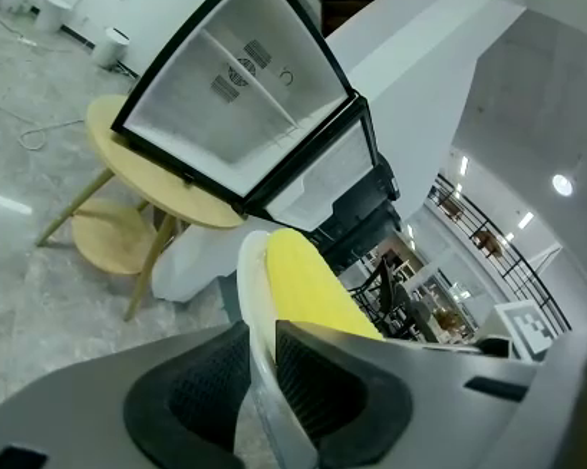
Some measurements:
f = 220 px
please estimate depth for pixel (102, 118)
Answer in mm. 347 mm
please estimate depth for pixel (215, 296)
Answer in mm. 992 mm
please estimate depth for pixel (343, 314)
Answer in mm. 135 mm
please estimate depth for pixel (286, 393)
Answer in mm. 99 mm
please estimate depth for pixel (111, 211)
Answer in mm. 693 mm
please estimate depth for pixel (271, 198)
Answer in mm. 629 mm
